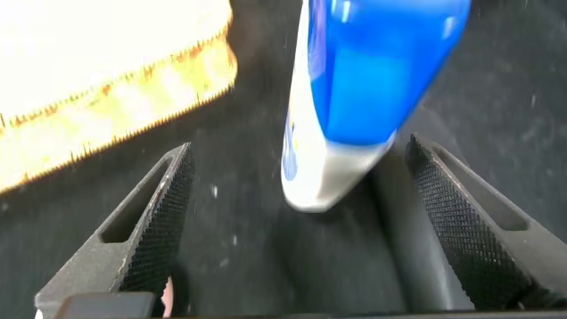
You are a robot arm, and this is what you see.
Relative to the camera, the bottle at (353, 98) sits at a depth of 2.7 inches.
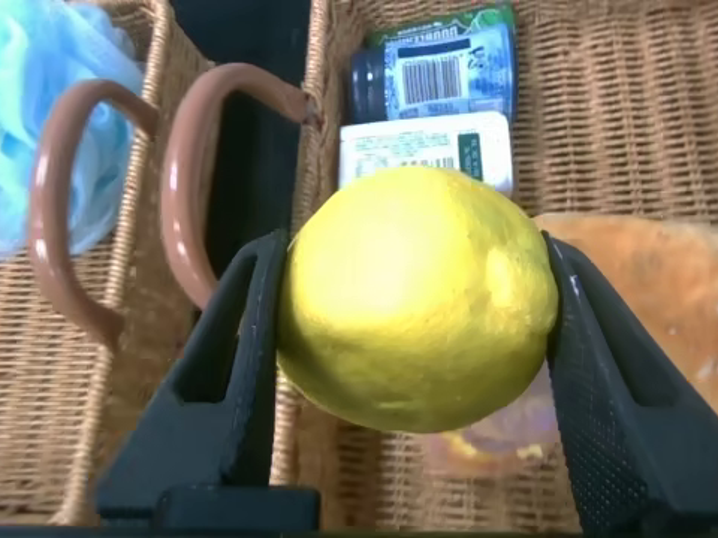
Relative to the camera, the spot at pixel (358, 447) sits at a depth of 9.1 inches.
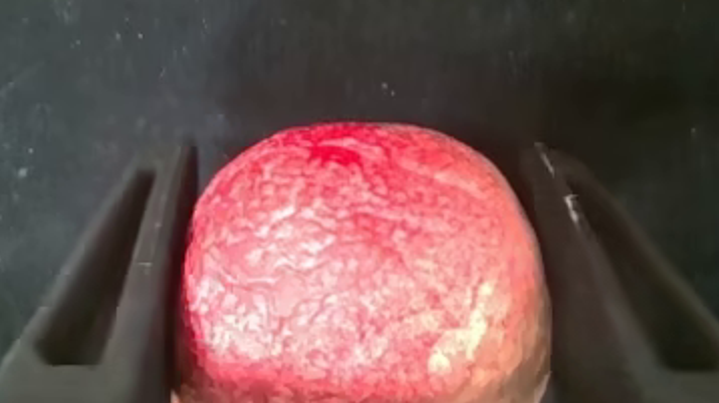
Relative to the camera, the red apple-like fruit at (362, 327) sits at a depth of 3.6 inches.
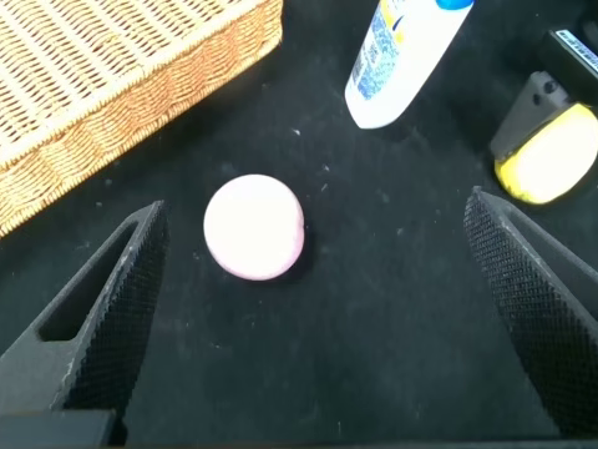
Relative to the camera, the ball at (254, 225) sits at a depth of 10.0 inches.
